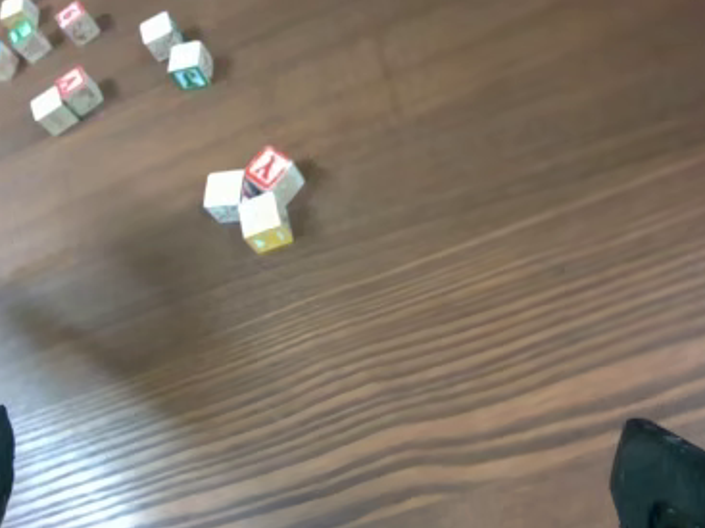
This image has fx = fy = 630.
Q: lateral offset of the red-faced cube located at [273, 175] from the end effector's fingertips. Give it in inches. left 1.3 in
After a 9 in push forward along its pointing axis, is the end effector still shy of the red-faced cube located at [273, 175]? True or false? true
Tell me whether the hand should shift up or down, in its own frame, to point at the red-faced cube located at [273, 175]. down
